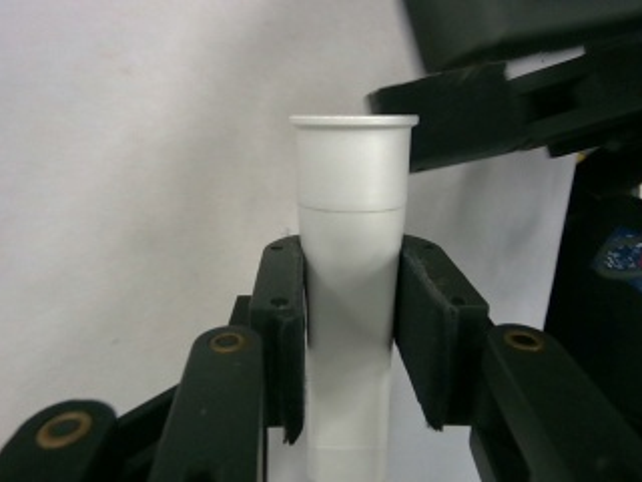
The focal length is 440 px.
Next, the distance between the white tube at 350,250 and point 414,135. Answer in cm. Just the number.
5.3
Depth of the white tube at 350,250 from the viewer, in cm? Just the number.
8.1
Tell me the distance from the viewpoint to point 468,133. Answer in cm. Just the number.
11.8
